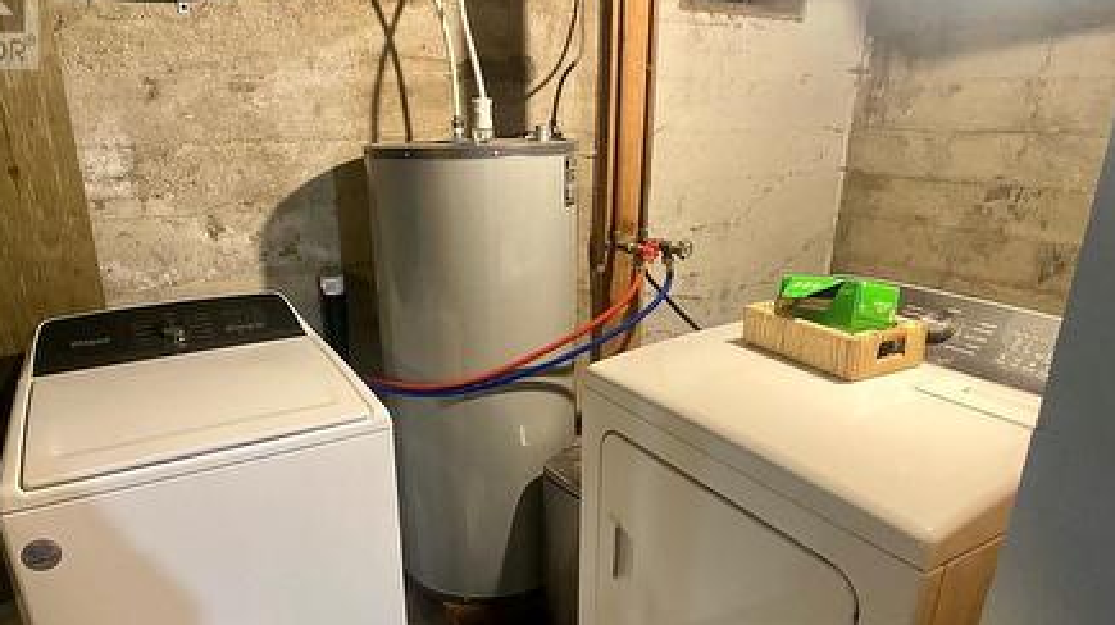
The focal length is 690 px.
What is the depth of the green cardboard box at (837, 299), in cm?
114.5
